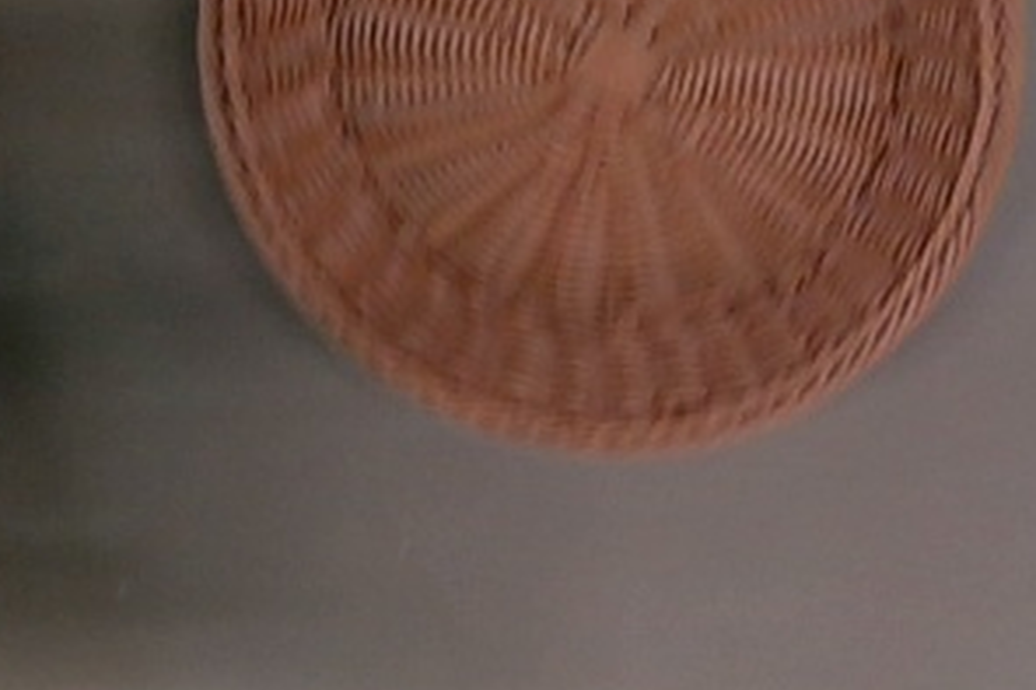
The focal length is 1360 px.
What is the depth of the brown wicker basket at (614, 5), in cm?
47.8
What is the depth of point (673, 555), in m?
0.62
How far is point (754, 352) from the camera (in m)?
0.54
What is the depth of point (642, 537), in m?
0.62
